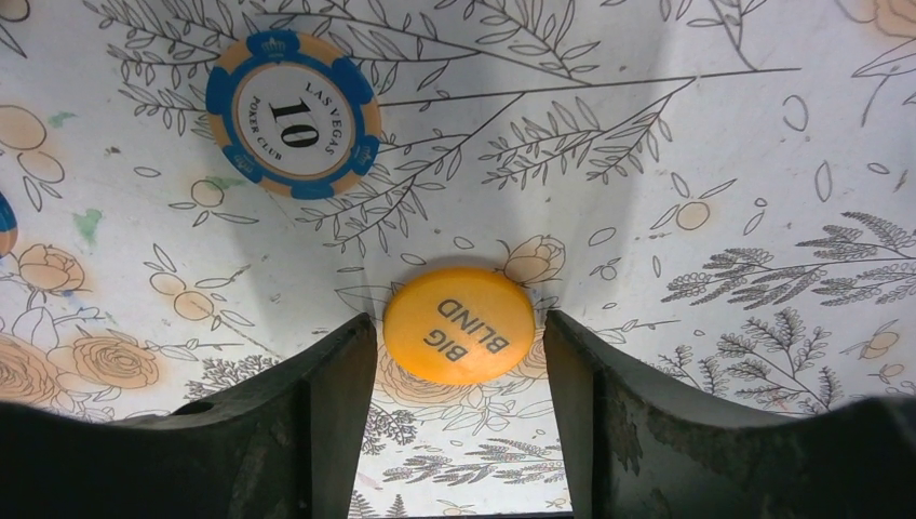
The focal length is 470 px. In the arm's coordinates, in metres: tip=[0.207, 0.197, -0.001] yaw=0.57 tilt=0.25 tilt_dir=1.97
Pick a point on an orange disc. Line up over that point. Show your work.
Orange disc: at (459, 316)
Going straight down, the gripper lands at: (459, 322)
Error right in the image ≈ 0.001 m
Error up in the image ≈ 0.007 m
Image right, in the arm's axes = (cos(yaw), sin(yaw)) = (cos(0.57), sin(0.57)) = (0.842, 0.540)
Image up, in the arm's axes = (-sin(yaw), cos(yaw)) = (-0.540, 0.842)
Move = error right · image right + error up · image up = 0.001 · (0.842, 0.540) + 0.007 · (-0.540, 0.842) = (-0.003, 0.006) m
Goal = tip + move = (0.207, 0.197) + (-0.003, 0.006) = (0.204, 0.203) m
Length of the move = √((-0.003)² + 0.006²) = 0.007 m
Already lined up (within 0.02 m)? 0.007 < 0.02, so yes
